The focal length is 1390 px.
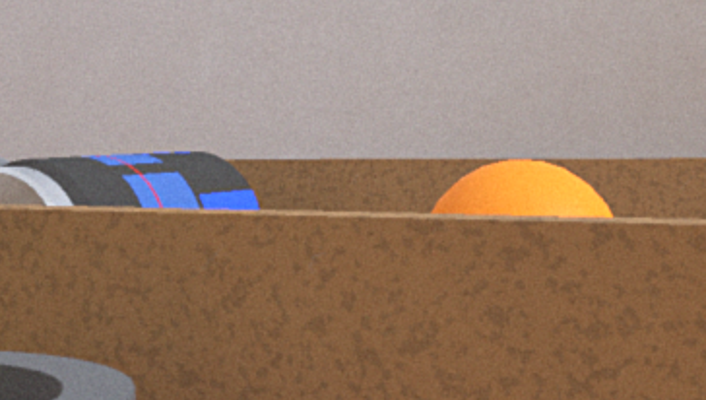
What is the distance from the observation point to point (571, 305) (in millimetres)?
265

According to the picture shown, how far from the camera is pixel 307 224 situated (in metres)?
0.291

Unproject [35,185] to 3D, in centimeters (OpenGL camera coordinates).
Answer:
(-13.0, 0.6, -56.4)

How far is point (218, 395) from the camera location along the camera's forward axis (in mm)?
304

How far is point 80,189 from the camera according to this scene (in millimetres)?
577

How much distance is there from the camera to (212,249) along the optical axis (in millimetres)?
302

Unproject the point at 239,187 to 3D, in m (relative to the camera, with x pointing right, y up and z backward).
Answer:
(-0.056, 0.006, -0.678)

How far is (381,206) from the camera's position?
0.717 metres

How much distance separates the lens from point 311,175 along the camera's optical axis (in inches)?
28.95

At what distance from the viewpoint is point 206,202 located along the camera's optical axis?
648mm

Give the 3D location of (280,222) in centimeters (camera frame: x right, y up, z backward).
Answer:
(-1.5, -0.5, -29.4)

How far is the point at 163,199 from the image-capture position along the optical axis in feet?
2.036
